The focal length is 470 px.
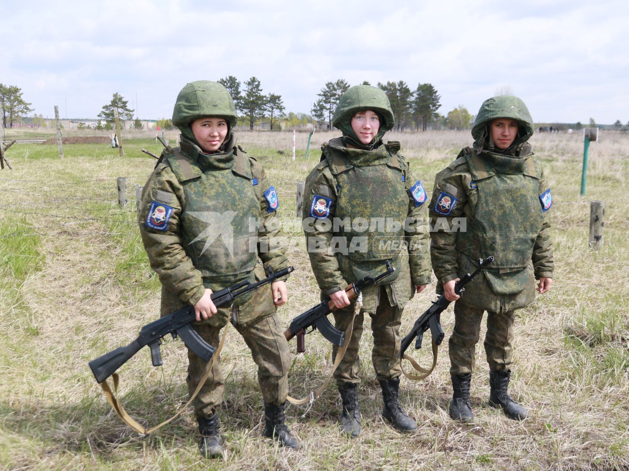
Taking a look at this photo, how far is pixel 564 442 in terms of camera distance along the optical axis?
113 inches

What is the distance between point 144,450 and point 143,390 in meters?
0.65

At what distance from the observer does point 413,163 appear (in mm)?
16517

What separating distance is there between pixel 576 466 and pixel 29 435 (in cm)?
329

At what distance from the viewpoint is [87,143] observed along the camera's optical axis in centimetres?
2927

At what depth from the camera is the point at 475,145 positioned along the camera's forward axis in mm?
3080

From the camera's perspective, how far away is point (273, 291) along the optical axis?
2.81 m

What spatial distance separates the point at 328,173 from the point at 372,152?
0.30 m

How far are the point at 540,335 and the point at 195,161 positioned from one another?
3425 mm

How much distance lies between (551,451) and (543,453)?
5 cm

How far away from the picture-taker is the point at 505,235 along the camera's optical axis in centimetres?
290

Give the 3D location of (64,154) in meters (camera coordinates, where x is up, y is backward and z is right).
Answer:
(3.40, -19.74, -10.47)

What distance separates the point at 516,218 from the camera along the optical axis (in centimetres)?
290

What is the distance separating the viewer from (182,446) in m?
2.88

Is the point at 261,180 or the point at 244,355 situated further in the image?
the point at 244,355

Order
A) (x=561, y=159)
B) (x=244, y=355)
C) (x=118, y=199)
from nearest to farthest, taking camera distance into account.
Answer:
(x=244, y=355), (x=118, y=199), (x=561, y=159)

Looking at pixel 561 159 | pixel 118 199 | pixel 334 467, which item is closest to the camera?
pixel 334 467

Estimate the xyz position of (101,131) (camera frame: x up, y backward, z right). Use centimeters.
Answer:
(927, -4191, -1894)

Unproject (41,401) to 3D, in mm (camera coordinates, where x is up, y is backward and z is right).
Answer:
(-1153, -3272, -1889)

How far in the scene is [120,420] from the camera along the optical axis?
3150mm

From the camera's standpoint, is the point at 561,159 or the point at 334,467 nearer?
the point at 334,467

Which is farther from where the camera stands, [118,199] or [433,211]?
[118,199]

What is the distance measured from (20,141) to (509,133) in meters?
33.0
